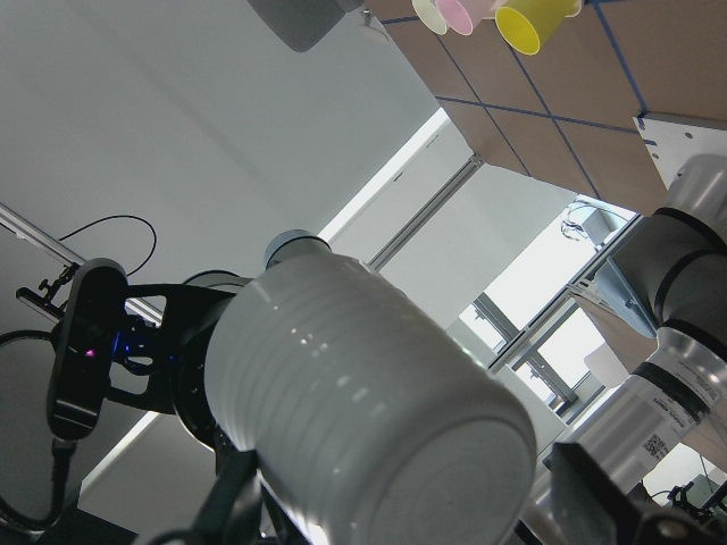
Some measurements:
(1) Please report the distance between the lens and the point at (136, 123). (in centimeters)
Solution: 223.7cm
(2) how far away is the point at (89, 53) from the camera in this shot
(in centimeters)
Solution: 209.1cm
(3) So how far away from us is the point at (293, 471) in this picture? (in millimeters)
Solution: 133mm
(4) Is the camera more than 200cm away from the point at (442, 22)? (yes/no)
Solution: no
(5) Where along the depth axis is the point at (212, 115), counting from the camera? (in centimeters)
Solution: 231.9cm
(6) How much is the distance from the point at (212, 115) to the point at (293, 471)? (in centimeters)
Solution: 239.9cm
